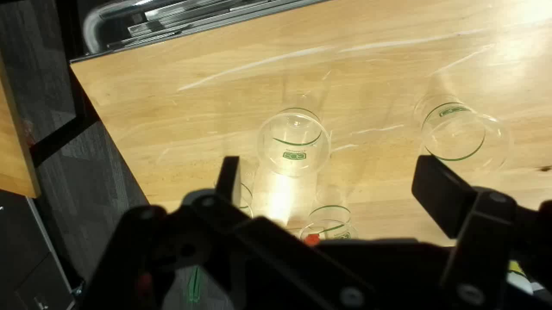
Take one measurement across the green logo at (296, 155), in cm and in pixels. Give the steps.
Actual span ≈ 3.8 cm
Endpoints: (282, 155), (305, 156)
Apparent span = √((305 − 282)² + (156 − 155)²) = 23 px
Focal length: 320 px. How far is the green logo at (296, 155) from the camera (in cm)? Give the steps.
Distance from the camera = focal length × actual span ÷ apparent span = 320 × 3.8 ÷ 23 = 52.9 cm
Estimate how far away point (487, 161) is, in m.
0.462
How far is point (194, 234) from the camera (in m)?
0.111
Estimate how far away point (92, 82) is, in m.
0.516
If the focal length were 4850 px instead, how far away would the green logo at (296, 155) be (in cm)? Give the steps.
Distance from the camera = focal length × actual span ÷ apparent span = 4850 × 3.8 ÷ 23 = 801.3 cm
